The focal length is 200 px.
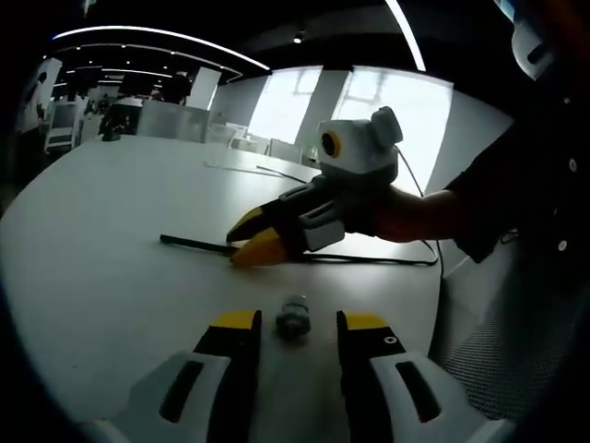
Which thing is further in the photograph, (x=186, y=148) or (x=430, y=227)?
(x=186, y=148)

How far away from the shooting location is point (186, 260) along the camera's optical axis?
0.146m

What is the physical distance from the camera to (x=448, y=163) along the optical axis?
177.8 centimetres

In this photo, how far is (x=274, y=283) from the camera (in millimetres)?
165

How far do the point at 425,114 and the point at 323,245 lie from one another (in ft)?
9.377

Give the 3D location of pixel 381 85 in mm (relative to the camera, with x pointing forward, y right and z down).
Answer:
(2308, 1303, -2168)

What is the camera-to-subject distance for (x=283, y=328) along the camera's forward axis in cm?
11.2

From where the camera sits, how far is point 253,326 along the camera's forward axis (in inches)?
3.36

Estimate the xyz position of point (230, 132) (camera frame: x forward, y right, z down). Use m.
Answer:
(2.816, -1.103, -1.483)

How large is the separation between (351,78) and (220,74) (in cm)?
480.0

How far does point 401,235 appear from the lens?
0.634 feet

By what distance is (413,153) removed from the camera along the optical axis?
2144 mm

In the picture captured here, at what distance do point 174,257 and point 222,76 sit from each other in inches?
289.88

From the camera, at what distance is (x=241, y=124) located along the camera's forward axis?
4791 millimetres

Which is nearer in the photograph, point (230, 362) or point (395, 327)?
point (230, 362)

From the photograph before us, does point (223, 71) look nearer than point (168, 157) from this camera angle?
No

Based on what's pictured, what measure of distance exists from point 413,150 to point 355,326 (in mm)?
2729
